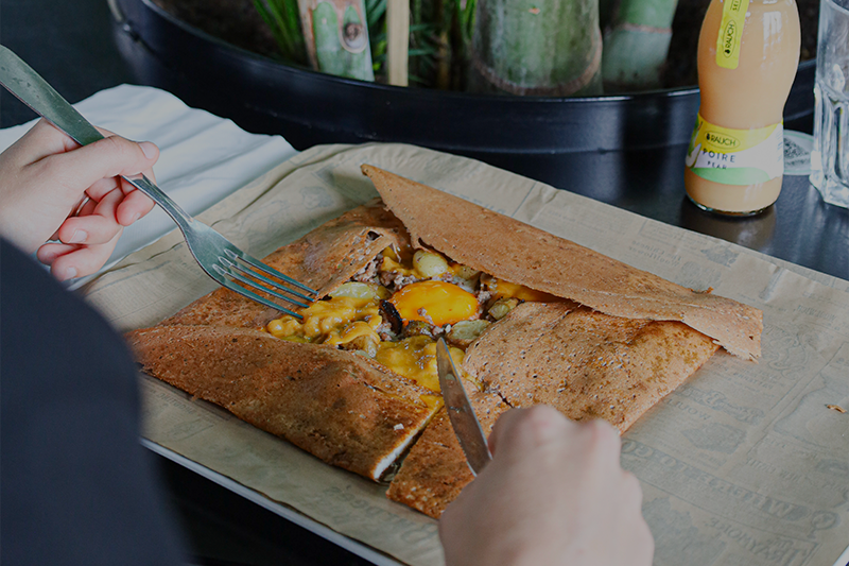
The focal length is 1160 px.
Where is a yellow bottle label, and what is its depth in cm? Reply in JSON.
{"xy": [735, 153], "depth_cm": 70.0}
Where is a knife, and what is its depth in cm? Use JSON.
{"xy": [461, 412], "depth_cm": 47.2}
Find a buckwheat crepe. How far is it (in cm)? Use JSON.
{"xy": [506, 361], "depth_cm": 60.7}
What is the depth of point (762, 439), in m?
0.571
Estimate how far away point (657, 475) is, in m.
0.553
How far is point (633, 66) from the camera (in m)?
0.872
